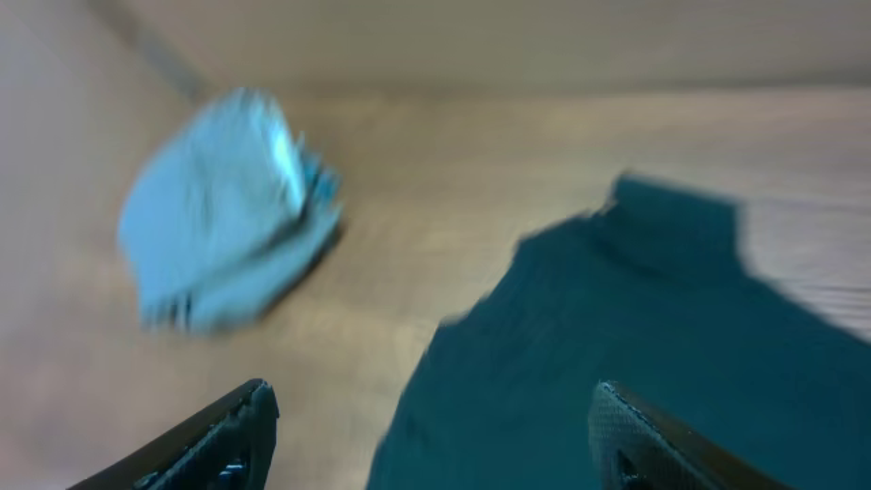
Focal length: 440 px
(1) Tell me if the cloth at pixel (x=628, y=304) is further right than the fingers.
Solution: Yep
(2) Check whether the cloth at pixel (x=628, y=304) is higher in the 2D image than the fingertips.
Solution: Yep.
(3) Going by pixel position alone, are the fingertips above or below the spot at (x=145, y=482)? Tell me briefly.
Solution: In the image, the fingertips are above the spot at (x=145, y=482).
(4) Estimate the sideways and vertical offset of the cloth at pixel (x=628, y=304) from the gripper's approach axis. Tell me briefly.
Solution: Move 201 millimeters right and 175 millimeters down.
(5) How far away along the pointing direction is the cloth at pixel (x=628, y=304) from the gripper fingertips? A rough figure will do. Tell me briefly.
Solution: Approximately 317 millimeters.
